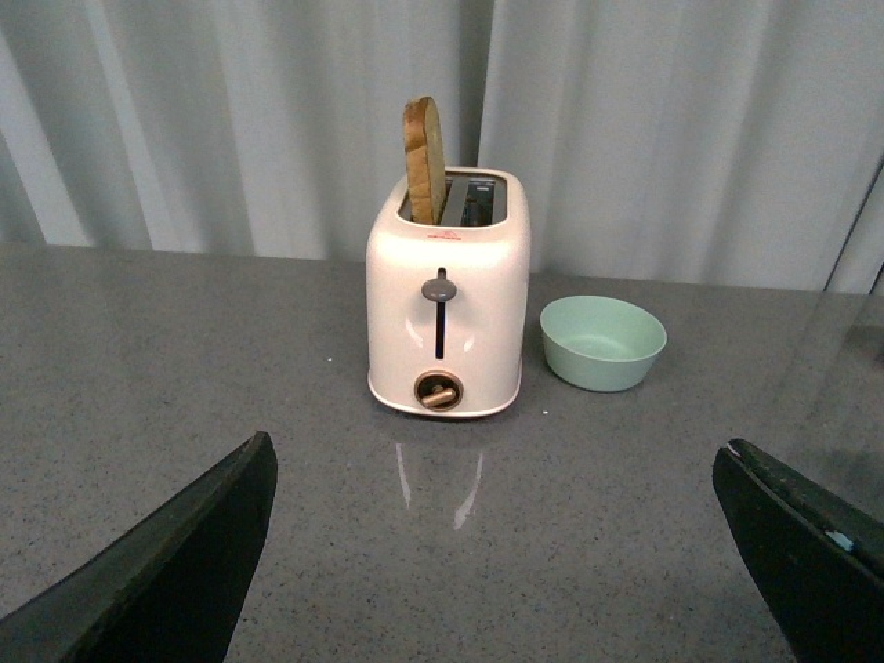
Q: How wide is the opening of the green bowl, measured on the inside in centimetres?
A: 12 centimeters.
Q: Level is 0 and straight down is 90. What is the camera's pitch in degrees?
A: 30°.
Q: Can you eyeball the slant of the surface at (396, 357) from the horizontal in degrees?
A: 89°.
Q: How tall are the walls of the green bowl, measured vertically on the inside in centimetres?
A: 4 centimeters.
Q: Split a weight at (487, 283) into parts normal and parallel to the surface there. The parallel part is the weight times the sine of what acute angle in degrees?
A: 80°.
